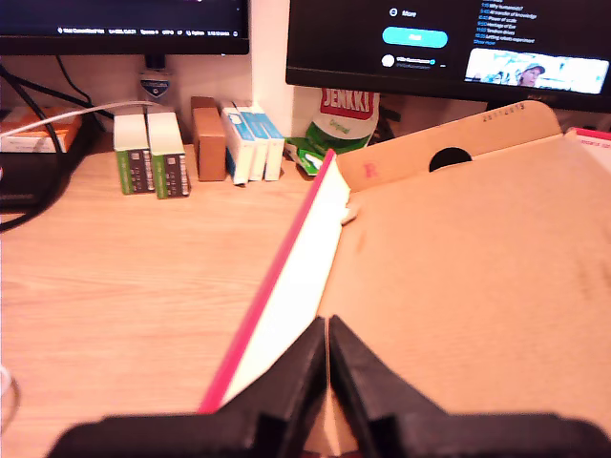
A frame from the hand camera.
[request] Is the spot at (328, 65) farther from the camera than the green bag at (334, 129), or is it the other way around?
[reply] The green bag at (334, 129)
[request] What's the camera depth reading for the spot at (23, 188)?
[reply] Approx. 41.5 cm
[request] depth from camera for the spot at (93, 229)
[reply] Approx. 39.4 cm
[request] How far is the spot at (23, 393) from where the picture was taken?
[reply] Approx. 24.7 cm
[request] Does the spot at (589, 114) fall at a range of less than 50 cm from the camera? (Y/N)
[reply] N
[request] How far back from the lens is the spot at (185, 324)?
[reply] Approx. 30.3 cm
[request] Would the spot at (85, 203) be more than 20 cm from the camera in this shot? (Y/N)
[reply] Y
